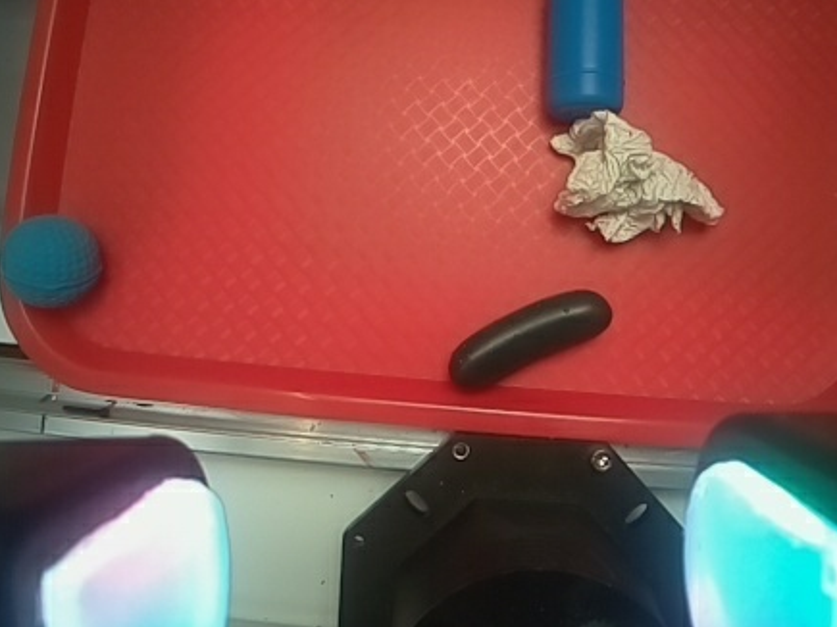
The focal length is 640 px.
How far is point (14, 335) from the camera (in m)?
0.287
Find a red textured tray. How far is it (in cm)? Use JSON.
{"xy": [281, 100], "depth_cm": 30.5}
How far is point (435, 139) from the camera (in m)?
0.302
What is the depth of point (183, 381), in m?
0.282
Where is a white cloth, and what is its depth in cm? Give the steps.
Position in the image: (624, 183)
Endpoints: (553, 142), (680, 222)
Size in the image = √((680 − 553)² + (222 − 142)²) = 150 px
Actual size ≈ 6.8 cm
Depth = focal length × actual size / size in the image = 640 × 6.8 / 150 = 29.0 cm
